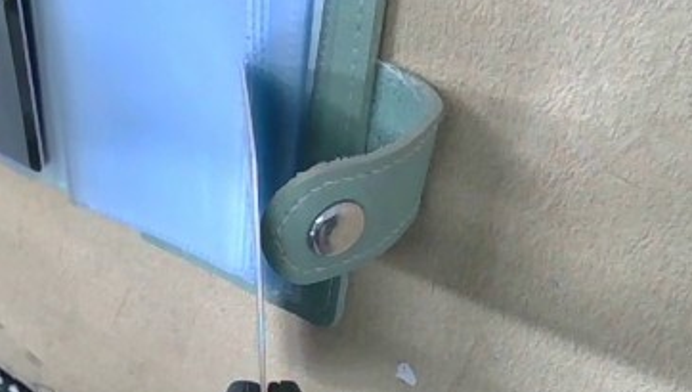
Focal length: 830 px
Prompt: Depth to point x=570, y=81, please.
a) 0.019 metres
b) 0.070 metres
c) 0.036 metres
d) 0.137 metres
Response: d

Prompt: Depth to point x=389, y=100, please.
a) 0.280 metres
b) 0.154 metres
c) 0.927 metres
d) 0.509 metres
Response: b

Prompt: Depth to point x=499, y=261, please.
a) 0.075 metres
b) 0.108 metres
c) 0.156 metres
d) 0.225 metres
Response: c

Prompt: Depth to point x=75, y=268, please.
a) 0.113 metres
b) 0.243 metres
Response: b

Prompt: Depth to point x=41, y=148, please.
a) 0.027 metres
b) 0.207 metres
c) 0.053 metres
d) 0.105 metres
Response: b

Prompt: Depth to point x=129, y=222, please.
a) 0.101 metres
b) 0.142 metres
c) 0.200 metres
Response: c

